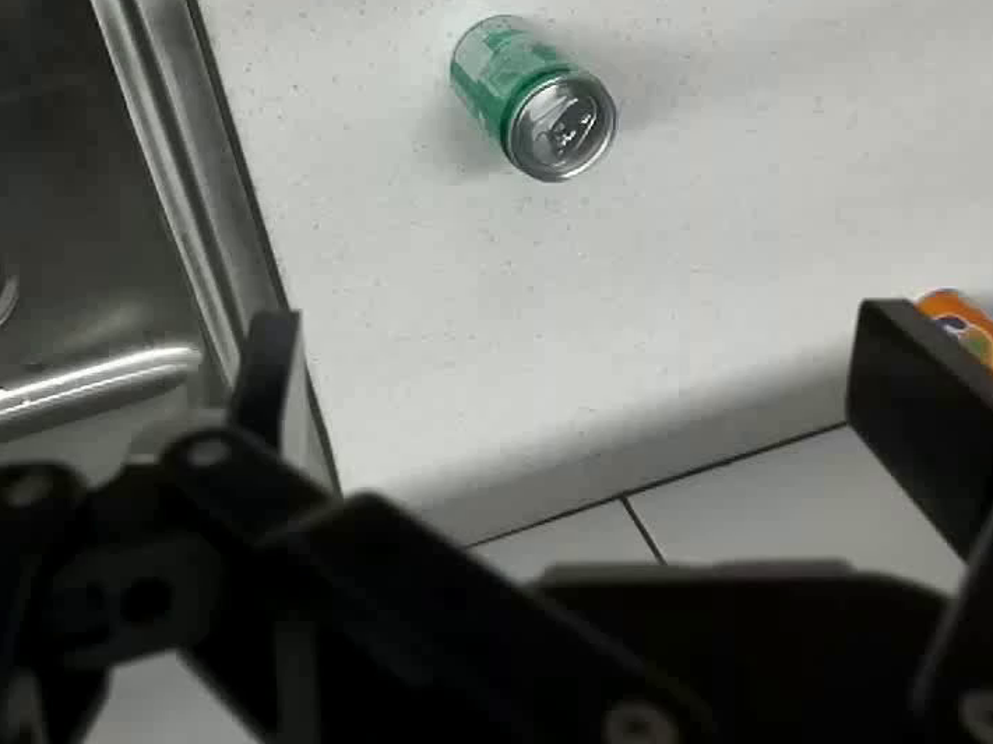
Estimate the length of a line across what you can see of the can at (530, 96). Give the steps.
Real size ≈ 5.2 cm
Edges: (490, 137), (569, 58)
Size in pixels = √((569 − 490)² + (137 − 58)²) = 112 px
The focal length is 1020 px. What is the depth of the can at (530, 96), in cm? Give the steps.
Depth = focal length × real size / size in pixels = 1020 × 5.2 / 112 = 47.4 cm
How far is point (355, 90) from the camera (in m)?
0.558
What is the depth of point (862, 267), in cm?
69.8
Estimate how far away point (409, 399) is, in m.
0.664
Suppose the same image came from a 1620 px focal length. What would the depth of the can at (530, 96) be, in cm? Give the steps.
Depth = focal length × real size / size in pixels = 1620 × 5.2 / 112 = 75.2 cm
